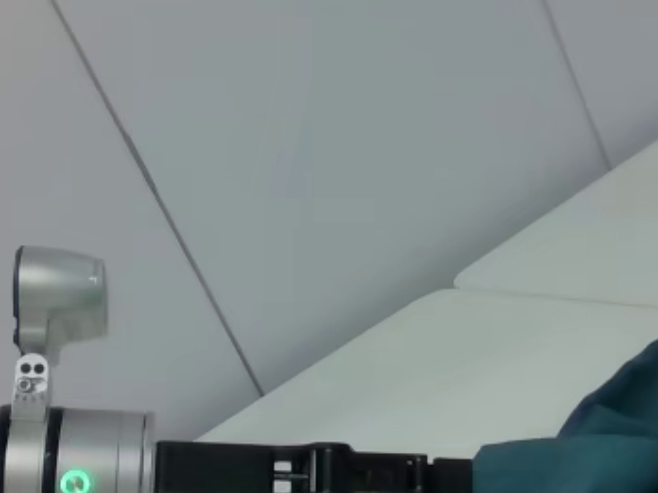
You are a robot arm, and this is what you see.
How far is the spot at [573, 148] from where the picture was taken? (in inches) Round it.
roughly 41in
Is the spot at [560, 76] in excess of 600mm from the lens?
yep
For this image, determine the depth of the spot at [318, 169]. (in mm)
roughly 952mm
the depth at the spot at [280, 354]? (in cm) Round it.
roughly 95cm
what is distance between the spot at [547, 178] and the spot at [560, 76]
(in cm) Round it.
roughly 9cm
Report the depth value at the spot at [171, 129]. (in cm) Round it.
roughly 90cm
